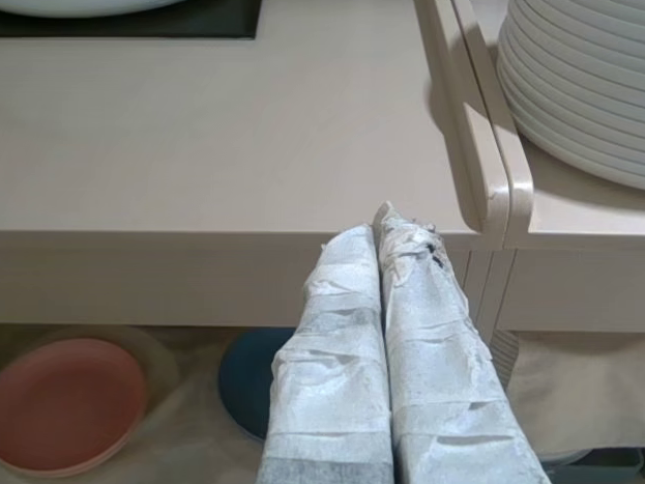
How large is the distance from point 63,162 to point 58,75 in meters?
0.12

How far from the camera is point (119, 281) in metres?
0.45

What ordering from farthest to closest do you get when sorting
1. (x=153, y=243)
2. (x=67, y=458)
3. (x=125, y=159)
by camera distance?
(x=67, y=458), (x=125, y=159), (x=153, y=243)

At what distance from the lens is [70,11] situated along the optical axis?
2.039 ft

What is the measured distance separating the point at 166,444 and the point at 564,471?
46.5cm

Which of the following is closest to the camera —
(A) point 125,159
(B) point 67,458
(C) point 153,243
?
(C) point 153,243

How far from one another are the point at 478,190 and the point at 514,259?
0.05 metres

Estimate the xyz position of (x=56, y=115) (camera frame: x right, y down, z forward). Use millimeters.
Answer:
(-204, -96, 516)

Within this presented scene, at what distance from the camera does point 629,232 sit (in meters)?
0.41

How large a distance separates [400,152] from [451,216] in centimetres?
7.3

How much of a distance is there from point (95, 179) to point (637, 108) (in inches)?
13.68

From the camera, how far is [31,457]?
752mm

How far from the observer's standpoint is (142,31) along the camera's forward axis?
0.61 metres

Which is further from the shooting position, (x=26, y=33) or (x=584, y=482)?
(x=584, y=482)

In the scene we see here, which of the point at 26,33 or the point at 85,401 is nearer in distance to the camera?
the point at 26,33

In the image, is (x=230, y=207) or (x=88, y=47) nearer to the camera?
(x=230, y=207)

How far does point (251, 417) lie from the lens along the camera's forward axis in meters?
0.77

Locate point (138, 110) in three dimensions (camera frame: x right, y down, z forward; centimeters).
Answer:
(-14.2, -10.1, 52.1)

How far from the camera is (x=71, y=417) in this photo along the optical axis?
0.79 meters

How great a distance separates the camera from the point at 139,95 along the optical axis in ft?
1.76

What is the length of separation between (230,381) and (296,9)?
1.407 feet

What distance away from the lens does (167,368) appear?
83.5 centimetres

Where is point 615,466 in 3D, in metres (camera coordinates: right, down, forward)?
(0.344, 0.264, 0.767)
